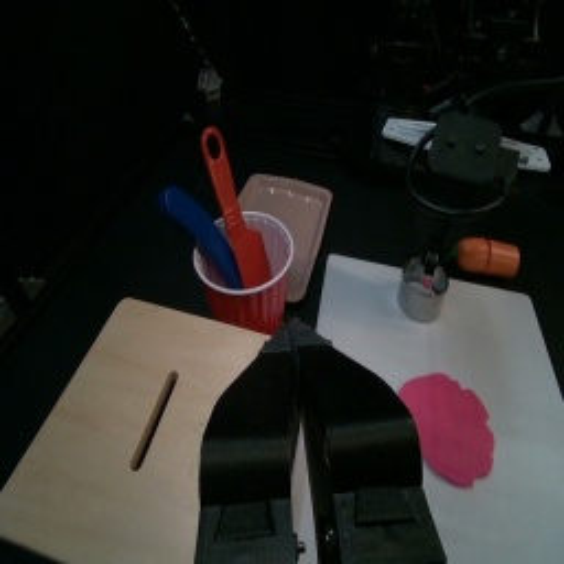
Prompt: What is the distance between the camera and the point at (538, 545)? Spell it out.
Response: twenty-seven centimetres

Prompt: What is the distance between the camera and the point at (344, 276)? Spell it out.
Response: forty-four centimetres

Prompt: What is the distance between the camera and the point at (408, 443)? Spell it out.
Response: seven centimetres

Prompt: What is the distance between the camera and the point at (252, 408)? Spell it out.
Response: eight centimetres

Prompt: What is the distance between the camera and the point at (155, 190)? Spell it out.
Response: fifty-six centimetres

